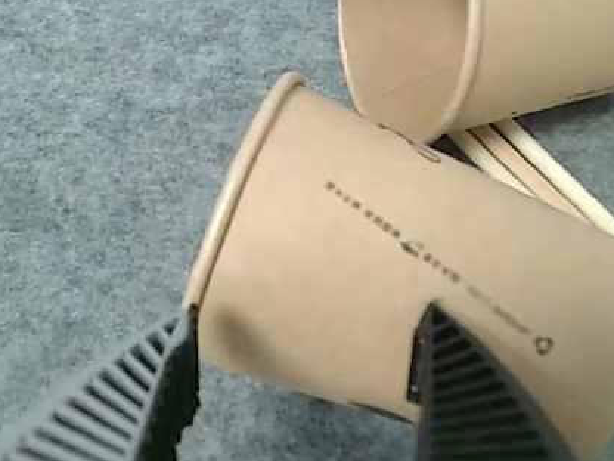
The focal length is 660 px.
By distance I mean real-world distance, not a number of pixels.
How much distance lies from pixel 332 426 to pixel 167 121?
0.108 metres

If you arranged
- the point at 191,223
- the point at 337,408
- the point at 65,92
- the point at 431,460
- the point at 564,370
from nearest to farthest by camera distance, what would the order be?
the point at 431,460
the point at 564,370
the point at 337,408
the point at 191,223
the point at 65,92

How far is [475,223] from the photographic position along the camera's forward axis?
5.11 inches

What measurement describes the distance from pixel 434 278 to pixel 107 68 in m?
0.149

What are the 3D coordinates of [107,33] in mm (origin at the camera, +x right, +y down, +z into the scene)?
(-71, -70, 231)

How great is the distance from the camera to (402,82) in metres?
0.208

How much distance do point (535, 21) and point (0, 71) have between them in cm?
17.0

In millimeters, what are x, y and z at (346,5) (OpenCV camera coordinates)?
(12, -70, 206)

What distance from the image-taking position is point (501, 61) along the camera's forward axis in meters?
0.163

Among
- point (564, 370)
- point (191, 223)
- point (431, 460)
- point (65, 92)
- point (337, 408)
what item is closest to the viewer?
point (431, 460)

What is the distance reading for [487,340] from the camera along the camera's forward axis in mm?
125

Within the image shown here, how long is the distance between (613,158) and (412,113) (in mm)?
62

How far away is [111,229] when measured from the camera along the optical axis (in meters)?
0.193

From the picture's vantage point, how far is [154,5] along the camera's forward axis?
0.238 m

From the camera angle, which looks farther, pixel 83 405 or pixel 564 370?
pixel 564 370

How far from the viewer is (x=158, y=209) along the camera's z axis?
7.77 inches

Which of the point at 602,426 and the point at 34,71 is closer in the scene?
the point at 602,426

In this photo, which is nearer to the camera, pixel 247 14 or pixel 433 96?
pixel 433 96

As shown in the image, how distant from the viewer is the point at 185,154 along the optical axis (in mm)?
207

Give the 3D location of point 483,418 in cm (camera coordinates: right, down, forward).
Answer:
(2.3, 2.5, 9.3)

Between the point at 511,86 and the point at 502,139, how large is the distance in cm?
3.7

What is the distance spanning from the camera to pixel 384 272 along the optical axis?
125 millimetres
